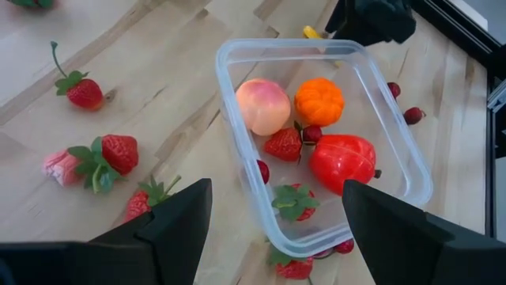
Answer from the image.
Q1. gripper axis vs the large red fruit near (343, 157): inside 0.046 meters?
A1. No.

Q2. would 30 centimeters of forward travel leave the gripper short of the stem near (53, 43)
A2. No.

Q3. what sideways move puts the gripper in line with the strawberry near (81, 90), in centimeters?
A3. Left 15 centimeters.

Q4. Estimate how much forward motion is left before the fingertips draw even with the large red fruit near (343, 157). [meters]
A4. 0.12 meters.

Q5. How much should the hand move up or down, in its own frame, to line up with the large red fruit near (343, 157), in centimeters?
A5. Down 3 centimeters.

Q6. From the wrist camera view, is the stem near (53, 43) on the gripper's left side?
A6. Yes.

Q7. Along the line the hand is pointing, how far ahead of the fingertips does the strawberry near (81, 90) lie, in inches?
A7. 4 inches.

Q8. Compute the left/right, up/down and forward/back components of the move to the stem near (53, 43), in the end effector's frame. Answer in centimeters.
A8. Left 18 centimeters, up 6 centimeters, forward 14 centimeters.

